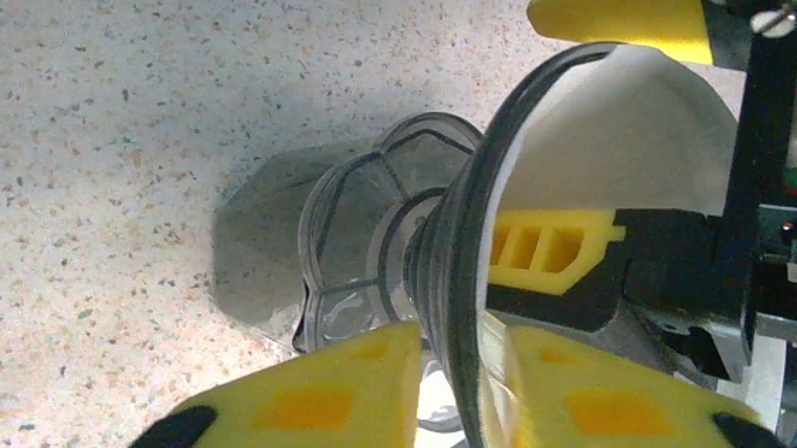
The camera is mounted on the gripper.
Should a stitched panorama frame go on the right or left edge to reveal more space on the coffee filter near (624,145)'s side of the gripper?
right
Would an on-camera flash light the coffee filter near (624,145) less strongly than the dripper near (461,237)?
yes
To keep a tool well away from the dripper near (461,237), on which side of the coffee filter near (624,145) should it wait, right or left in the image?
right
If I tell someone to run a cable straight from the camera to one object, which needs less cable, the dripper near (461,237) or the coffee filter near (624,145)?
the dripper
